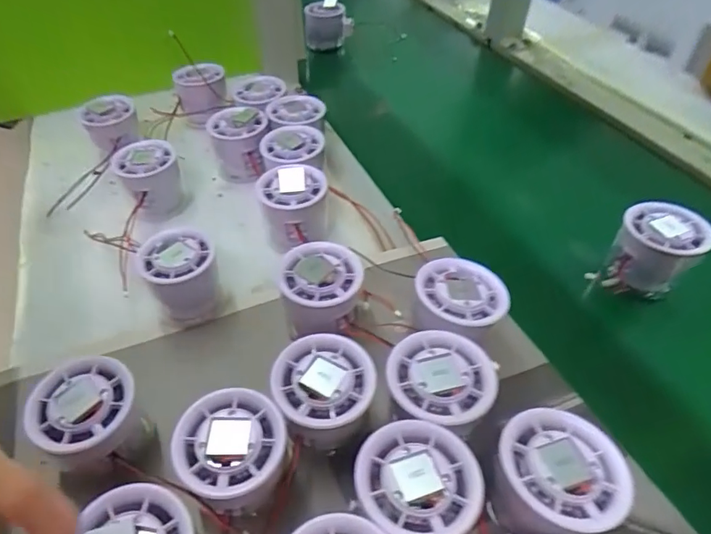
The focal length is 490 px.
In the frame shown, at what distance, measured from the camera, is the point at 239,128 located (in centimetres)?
45.4

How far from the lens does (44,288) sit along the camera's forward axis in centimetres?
38.8

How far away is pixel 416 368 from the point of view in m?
0.282

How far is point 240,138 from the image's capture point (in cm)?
45.2

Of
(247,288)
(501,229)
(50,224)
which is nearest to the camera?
(247,288)

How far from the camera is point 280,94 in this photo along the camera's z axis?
0.494 meters

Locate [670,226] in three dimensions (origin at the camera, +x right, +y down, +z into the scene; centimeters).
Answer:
(23.4, -3.0, 39.4)

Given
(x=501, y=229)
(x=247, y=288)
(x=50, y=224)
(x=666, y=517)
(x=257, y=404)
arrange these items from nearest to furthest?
(x=257, y=404)
(x=666, y=517)
(x=247, y=288)
(x=50, y=224)
(x=501, y=229)

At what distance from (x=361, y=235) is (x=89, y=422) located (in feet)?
0.837

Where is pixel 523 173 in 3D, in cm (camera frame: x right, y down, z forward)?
(29.5, -16.5, 90.7)

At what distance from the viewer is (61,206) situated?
0.440m

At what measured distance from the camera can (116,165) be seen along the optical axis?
422 mm

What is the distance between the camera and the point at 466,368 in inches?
10.99

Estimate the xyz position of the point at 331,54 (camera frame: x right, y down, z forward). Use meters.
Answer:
(-0.039, -0.331, 0.769)

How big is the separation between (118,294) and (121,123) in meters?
0.189

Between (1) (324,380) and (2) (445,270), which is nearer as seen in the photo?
(1) (324,380)

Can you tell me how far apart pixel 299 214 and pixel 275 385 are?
0.155 m

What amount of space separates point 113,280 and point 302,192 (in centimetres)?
17.6

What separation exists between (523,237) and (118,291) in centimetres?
79.3

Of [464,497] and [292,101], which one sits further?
[292,101]

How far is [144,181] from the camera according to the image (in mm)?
412

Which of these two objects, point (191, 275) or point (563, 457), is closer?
point (563, 457)

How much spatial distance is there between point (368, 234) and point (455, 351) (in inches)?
6.56
